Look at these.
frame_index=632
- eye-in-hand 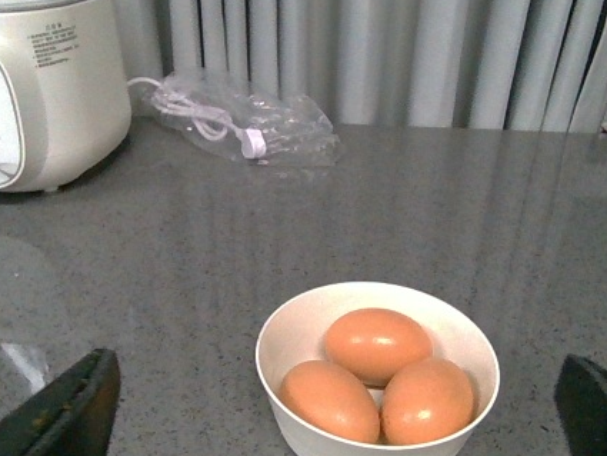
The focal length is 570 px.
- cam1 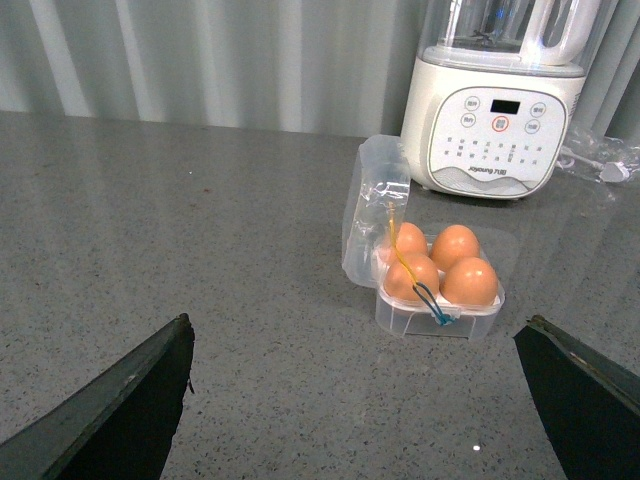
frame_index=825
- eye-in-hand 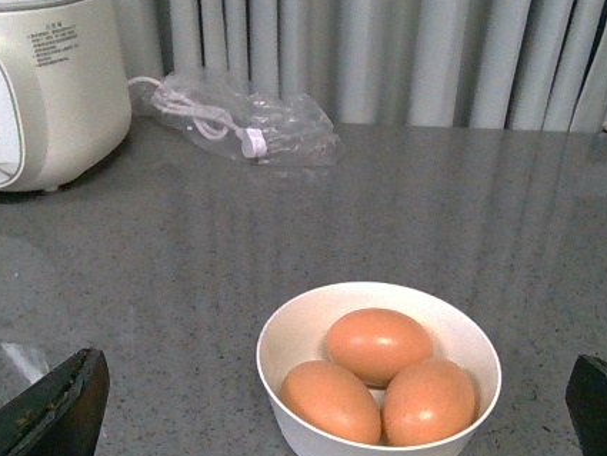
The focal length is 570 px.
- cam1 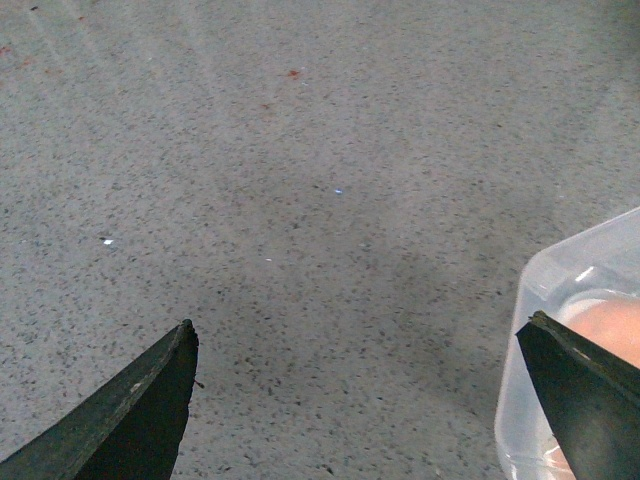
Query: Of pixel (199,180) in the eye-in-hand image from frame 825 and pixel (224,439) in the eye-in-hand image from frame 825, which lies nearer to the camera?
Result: I'd say pixel (224,439) in the eye-in-hand image from frame 825.
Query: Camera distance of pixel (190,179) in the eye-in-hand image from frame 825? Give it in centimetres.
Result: Somewhere near 56.6 cm.
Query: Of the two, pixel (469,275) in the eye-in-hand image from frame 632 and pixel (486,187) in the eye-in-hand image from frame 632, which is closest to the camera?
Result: Closer: pixel (469,275) in the eye-in-hand image from frame 632
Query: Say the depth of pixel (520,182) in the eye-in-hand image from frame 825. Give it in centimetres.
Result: It's 58.0 cm away.
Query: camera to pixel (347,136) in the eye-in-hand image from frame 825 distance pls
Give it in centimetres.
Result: Roughly 68.7 cm.
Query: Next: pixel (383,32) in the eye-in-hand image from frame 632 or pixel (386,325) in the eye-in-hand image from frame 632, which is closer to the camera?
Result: Pixel (386,325) in the eye-in-hand image from frame 632 is in front.
